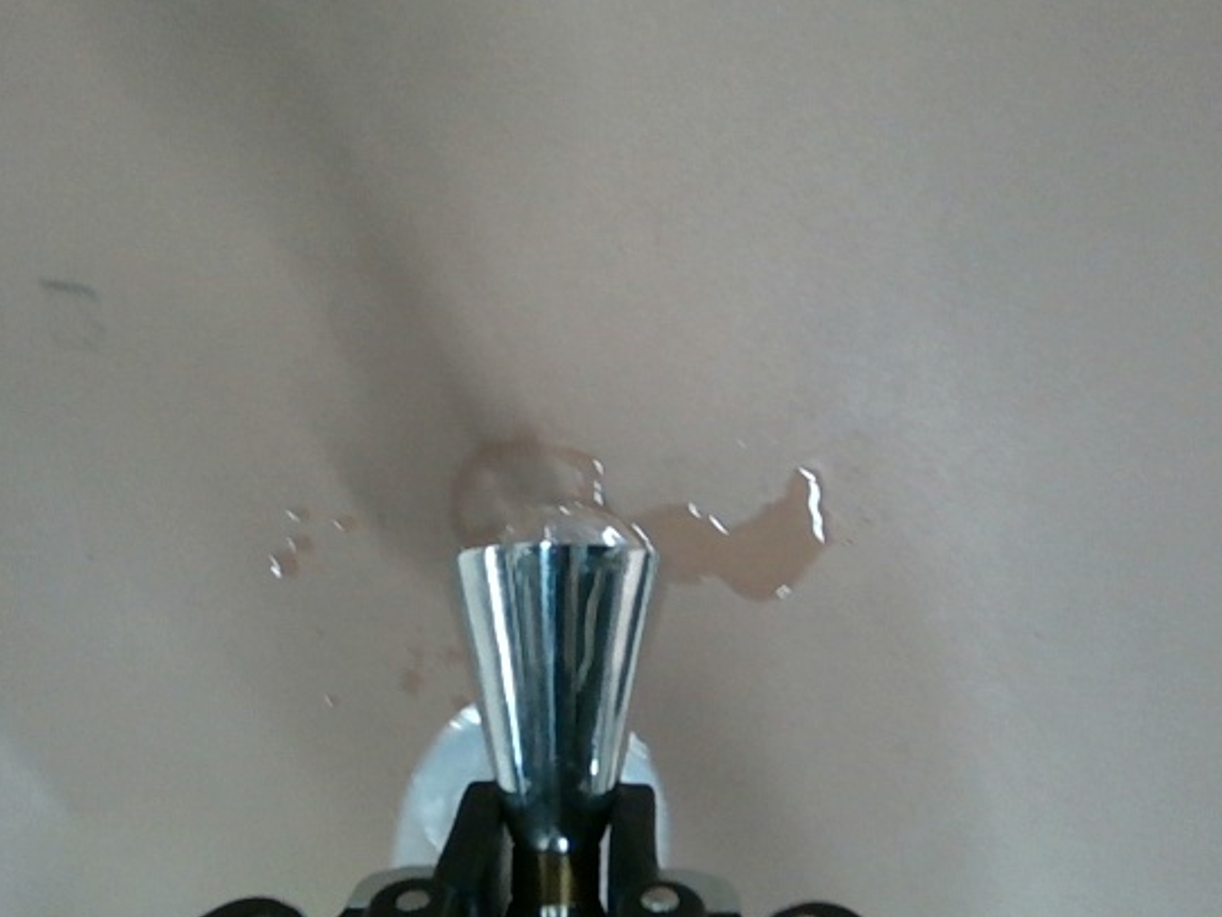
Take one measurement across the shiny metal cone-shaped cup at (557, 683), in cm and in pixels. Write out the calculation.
Actual span ≈ 5.0 cm
Opposite edges: (557, 543), (557, 852)
Apparent span = 852 - 543 = 309 px
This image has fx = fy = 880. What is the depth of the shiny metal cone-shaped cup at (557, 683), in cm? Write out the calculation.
Depth = focal length × actual span / apparent span = 880 × 5.0 / 309 = 14.2 cm
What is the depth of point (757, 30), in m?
0.273
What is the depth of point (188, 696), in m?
0.417
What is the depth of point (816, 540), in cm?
36.4
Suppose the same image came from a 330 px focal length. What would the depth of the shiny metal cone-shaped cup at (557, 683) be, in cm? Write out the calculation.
Depth = focal length × actual span / apparent span = 330 × 5.0 / 309 = 5.3 cm
